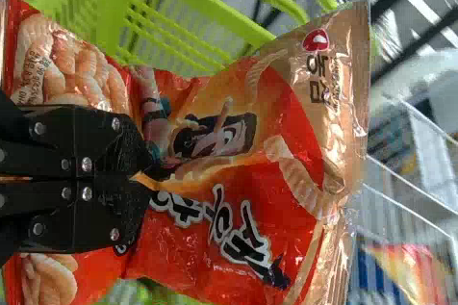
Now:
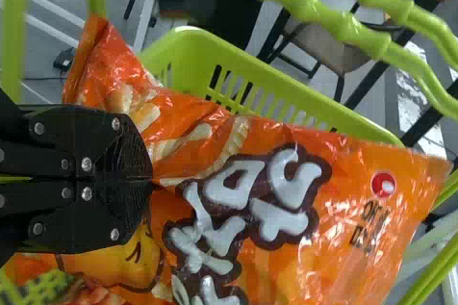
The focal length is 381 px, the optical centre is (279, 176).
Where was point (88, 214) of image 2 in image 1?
on the gripper
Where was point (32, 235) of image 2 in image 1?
on the gripper
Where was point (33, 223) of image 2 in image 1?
on the gripper
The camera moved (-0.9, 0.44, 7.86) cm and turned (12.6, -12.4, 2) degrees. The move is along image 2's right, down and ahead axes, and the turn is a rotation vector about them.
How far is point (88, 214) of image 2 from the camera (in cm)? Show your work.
In image 1: it moves with the camera, so can't triangulate
Depth by eye ≈ 13.1 cm
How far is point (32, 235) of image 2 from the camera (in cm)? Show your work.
In image 1: it moves with the camera, so can't triangulate
Depth by eye ≈ 10.9 cm
